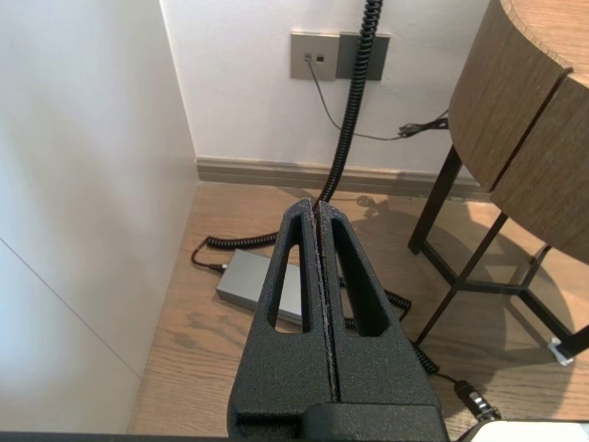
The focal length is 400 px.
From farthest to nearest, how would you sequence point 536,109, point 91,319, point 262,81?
point 262,81 → point 91,319 → point 536,109

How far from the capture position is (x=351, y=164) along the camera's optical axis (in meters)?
0.936

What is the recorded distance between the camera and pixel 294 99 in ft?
2.631

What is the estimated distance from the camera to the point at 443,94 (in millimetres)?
765

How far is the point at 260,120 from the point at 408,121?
30.6 centimetres

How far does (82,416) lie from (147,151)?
0.410 m

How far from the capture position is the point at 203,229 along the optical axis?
91.8 centimetres

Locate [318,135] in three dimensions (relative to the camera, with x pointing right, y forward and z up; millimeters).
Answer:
(52, 875, 187)

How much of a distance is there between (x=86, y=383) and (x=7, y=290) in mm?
219

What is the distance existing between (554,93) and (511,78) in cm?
5.0

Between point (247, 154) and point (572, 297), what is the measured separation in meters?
0.755

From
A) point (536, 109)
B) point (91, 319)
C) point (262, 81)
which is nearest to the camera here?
point (536, 109)

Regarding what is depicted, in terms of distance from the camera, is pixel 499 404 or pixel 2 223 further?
pixel 499 404

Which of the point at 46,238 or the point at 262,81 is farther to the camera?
the point at 262,81

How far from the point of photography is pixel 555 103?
33.3 centimetres

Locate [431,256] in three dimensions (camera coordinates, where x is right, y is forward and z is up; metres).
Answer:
(0.273, 0.807, -0.070)

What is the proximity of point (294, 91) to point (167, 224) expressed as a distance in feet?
1.200

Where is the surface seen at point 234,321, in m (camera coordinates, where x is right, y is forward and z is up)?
(-0.119, 0.783, -0.197)

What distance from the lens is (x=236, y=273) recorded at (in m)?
0.790

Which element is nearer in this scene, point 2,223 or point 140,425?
point 2,223

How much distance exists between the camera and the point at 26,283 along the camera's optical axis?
39.3cm

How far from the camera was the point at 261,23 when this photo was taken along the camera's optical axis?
2.238 feet

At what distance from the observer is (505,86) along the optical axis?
1.243 ft
